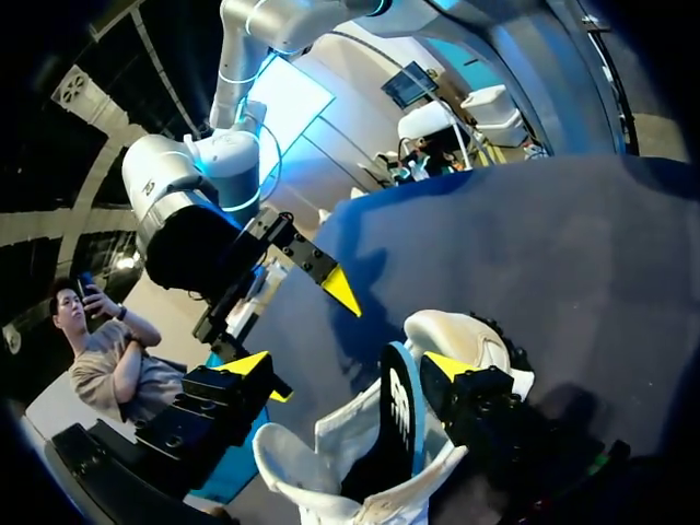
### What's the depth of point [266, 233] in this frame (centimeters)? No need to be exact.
Its depth is about 17 centimeters.

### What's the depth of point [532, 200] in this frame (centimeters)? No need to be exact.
Its depth is about 22 centimeters.

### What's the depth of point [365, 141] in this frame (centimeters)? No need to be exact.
Its depth is about 204 centimeters.

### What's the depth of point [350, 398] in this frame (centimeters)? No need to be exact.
Its depth is about 28 centimeters.

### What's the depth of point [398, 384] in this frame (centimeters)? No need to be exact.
Its depth is about 11 centimeters.

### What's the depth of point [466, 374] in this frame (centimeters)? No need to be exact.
Its depth is about 7 centimeters.

